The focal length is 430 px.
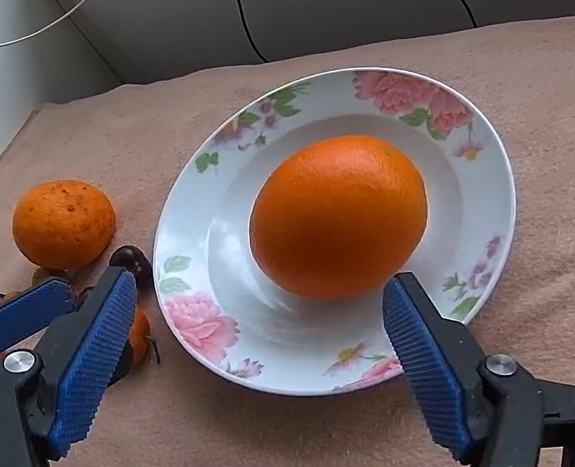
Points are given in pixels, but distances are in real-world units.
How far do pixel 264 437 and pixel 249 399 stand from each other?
21mm

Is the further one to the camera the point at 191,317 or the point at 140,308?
the point at 140,308

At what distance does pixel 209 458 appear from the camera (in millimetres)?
179

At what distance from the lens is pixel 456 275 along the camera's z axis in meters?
0.164

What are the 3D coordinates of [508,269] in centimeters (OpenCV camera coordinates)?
(9.9, 1.9, 17.6)

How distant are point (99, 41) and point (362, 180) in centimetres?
54.4

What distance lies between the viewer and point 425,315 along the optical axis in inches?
3.86

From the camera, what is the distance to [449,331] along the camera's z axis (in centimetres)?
9.2

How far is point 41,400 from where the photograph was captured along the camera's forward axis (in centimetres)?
6.9

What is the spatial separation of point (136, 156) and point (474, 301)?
0.276 metres

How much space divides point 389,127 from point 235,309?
0.404 ft

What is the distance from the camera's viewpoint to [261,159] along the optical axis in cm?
24.7

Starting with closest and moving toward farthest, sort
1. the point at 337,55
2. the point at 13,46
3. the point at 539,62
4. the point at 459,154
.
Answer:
the point at 459,154 < the point at 539,62 < the point at 337,55 < the point at 13,46

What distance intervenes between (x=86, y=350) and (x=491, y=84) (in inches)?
9.71

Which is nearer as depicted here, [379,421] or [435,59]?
[379,421]

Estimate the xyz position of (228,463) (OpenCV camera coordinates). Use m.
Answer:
(-0.024, 0.106, 0.175)

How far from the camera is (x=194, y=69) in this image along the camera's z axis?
0.533 meters

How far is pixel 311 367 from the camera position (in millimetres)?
165

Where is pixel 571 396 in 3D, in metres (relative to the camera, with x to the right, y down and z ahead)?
(0.060, 0.037, 0.073)

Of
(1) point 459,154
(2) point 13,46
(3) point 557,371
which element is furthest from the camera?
(2) point 13,46

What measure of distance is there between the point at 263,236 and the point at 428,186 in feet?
0.292

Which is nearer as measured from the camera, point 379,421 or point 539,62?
point 379,421

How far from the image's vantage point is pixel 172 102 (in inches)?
13.45
